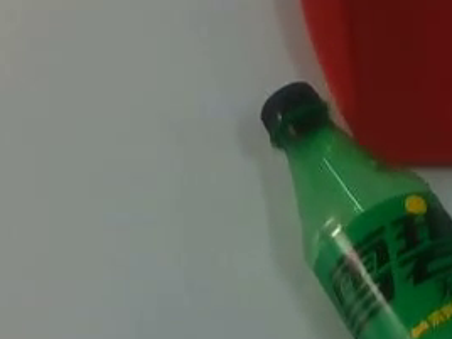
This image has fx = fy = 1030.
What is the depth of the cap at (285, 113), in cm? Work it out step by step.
True size ~ 2.7 cm
Opposite edges: (265, 124), (319, 97)
Apparent size = sqrt((319 - 265)**2 + (124 - 97)**2) = 60 px
Depth = focal length * true size / apparent size = 1030 * 2.7 / 60 = 46.4 cm
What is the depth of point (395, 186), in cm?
43.0
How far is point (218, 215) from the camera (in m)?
0.482
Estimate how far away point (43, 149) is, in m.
0.495
